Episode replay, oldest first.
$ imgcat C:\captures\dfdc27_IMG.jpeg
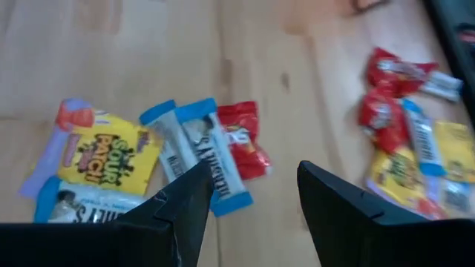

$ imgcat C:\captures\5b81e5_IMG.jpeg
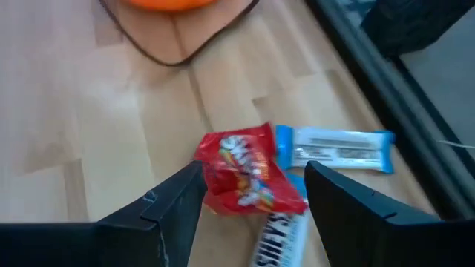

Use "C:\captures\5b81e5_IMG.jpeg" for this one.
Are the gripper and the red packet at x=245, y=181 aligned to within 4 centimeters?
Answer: yes
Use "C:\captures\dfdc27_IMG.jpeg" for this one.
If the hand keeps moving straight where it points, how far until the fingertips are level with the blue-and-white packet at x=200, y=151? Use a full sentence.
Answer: In the gripper's forward direction, the gap from the tips to the blue-and-white packet at x=200, y=151 measures 8.2 centimeters.
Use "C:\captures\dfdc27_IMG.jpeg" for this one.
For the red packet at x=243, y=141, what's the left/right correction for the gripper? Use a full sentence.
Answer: The lateral shift required before the jaws line up with the red packet at x=243, y=141 is 0.5 centimeters left.
